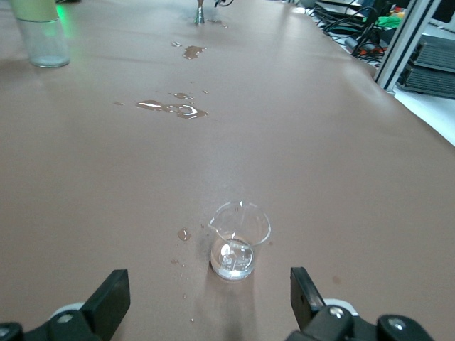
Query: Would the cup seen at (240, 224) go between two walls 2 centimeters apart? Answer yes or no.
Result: no
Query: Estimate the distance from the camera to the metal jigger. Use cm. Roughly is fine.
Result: 98 centimeters
